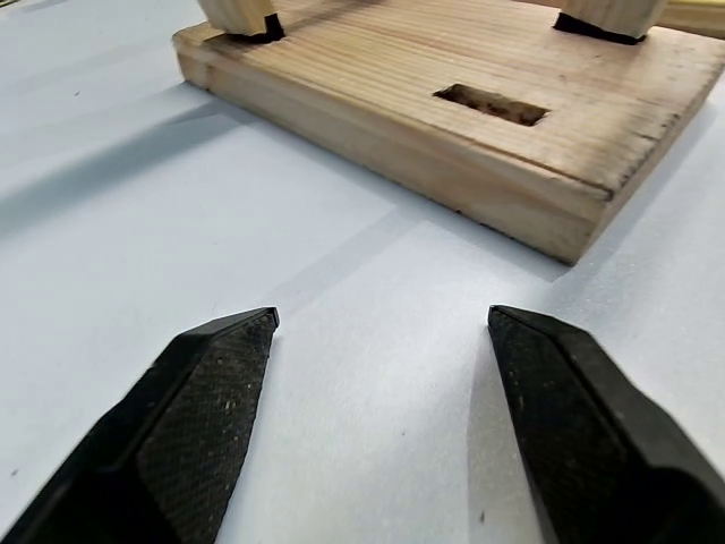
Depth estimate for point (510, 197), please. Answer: 0.117 m
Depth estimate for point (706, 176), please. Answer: 0.146 m
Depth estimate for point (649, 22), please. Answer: 0.160 m
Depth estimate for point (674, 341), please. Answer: 0.098 m
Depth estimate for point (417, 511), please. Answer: 0.076 m
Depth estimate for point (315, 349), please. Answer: 0.104 m
